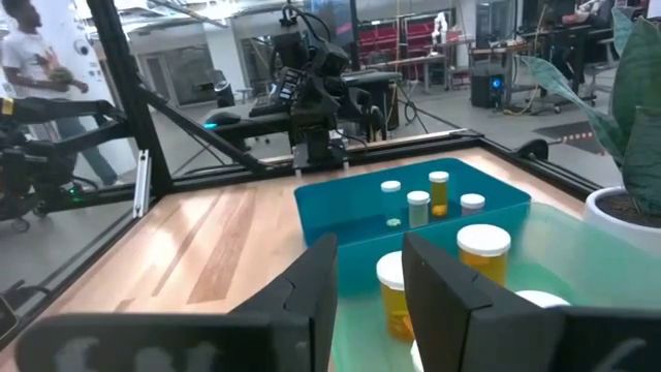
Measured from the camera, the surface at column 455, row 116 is 4462 mm away.
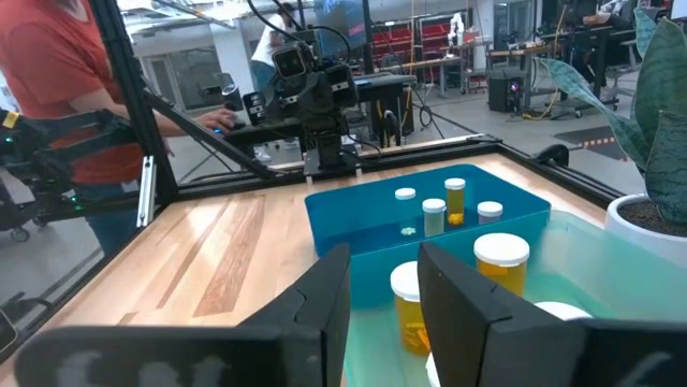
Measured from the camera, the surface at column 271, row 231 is 564 mm away.
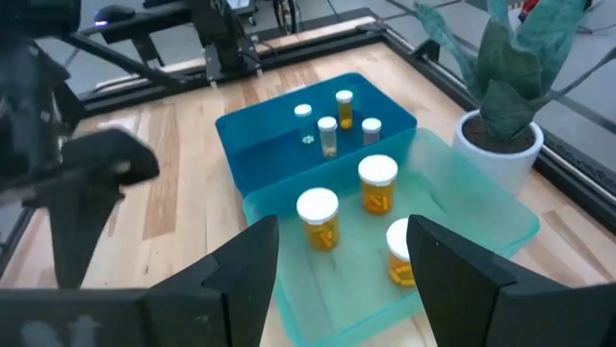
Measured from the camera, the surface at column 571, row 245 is 338 mm away.
